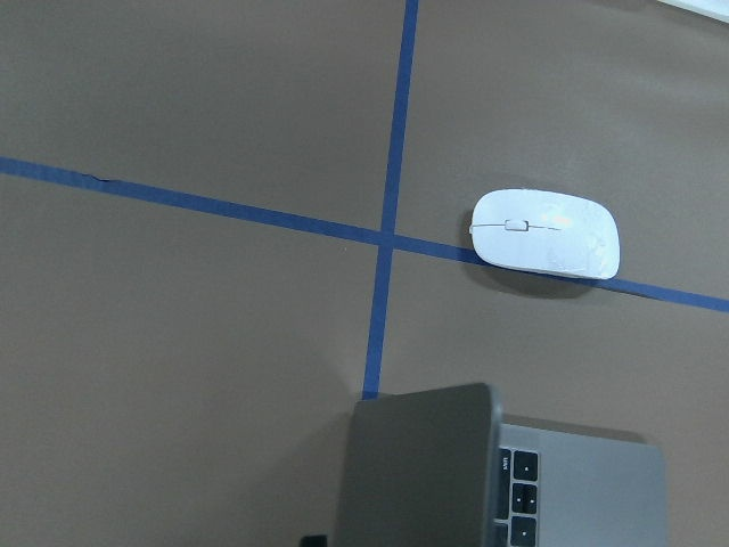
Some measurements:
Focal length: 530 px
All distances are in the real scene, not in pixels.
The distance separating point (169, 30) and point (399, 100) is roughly 6.5 inches.
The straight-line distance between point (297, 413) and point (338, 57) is 9.9 inches.
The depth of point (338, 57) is 15.1 inches.
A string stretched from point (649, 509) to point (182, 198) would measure 14.5 inches.
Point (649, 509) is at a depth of 13.9 inches.
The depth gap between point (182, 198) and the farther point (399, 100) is 2.1 inches.
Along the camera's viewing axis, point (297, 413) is 12.6 inches out.
